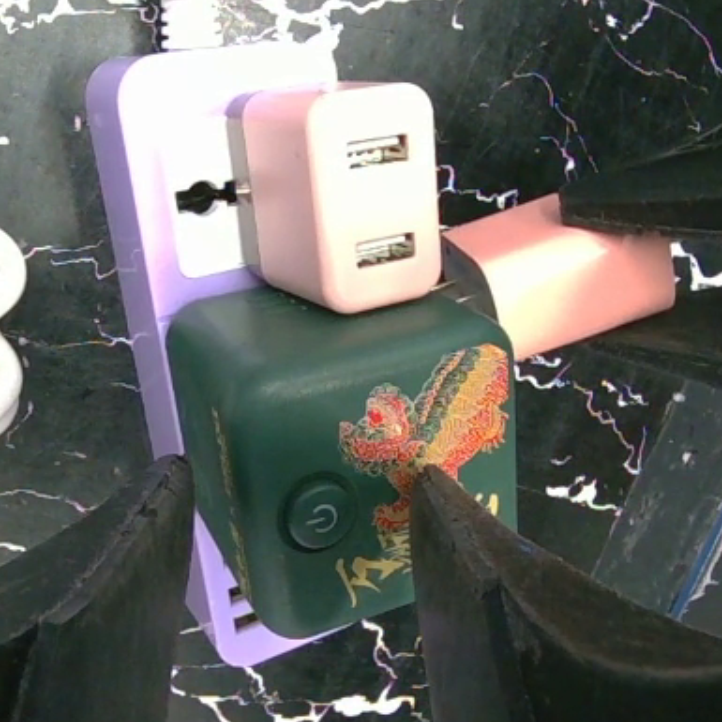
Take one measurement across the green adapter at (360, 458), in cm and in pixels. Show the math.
Real size ~ 5.8 cm
Edge pixels: (331, 311), (390, 609)
Size in the image = sqrt((390 - 331)**2 + (609 - 311)**2) = 304 px
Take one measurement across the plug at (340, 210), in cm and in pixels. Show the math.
Real size ~ 4.0 cm
Edge pixels: (327, 86), (351, 312)
Size in the image = sqrt((351 - 327)**2 + (312 - 86)**2) = 227 px
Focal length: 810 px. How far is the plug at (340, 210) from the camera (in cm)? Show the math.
Depth = focal length * real size / size in the image = 810 * 4.0 / 227 = 14.3 cm
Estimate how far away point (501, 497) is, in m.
0.160
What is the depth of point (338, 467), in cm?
14.3
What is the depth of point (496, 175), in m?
0.248
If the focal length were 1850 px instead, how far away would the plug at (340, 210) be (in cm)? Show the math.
Depth = focal length * real size / size in the image = 1850 * 4.0 / 227 = 32.6 cm
